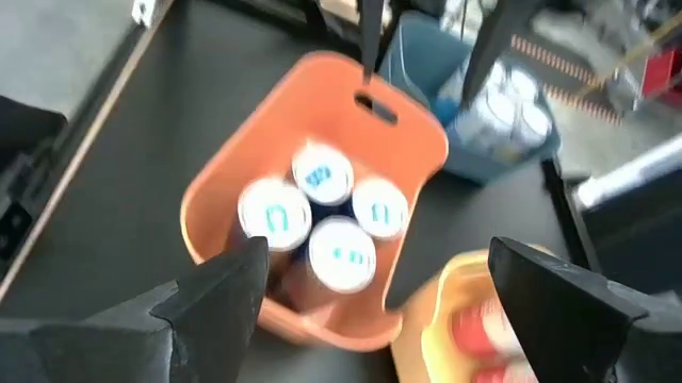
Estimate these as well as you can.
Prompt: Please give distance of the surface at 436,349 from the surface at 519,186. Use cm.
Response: 37.2 cm

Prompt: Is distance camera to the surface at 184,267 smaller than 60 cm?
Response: yes

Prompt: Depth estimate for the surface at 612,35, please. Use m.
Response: 4.206 m

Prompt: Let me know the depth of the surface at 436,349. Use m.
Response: 0.380 m

